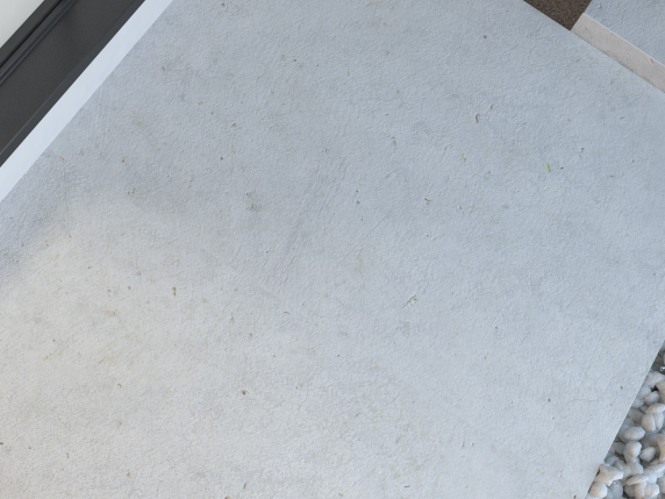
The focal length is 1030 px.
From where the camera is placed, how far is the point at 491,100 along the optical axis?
6.89 feet

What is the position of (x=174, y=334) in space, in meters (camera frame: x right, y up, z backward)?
(-0.27, -0.15, -1.76)

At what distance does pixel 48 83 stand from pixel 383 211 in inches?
25.0

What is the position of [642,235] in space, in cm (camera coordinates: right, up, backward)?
(61, 3, -205)

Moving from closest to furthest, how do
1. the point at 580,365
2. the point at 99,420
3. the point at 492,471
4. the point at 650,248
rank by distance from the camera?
the point at 99,420, the point at 492,471, the point at 580,365, the point at 650,248

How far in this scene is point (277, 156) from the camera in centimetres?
195

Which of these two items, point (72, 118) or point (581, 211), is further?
point (581, 211)

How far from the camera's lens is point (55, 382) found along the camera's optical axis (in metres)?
1.69

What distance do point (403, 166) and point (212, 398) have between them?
59cm

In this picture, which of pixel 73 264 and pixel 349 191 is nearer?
pixel 73 264

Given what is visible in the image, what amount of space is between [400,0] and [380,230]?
1.69 feet

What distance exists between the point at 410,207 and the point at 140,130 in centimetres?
52

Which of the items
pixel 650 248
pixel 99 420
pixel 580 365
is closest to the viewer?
pixel 99 420

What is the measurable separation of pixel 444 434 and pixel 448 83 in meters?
0.72

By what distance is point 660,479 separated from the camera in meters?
1.86

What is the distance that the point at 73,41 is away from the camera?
1793 mm

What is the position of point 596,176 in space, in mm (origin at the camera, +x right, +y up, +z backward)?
(525, 142, -2080)

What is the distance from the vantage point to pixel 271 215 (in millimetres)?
1893

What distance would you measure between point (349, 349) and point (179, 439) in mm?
343

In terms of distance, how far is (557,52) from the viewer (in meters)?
2.18

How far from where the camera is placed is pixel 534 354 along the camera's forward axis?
1.89m

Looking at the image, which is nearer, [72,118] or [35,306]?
[35,306]

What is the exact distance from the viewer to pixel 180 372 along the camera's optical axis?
174cm
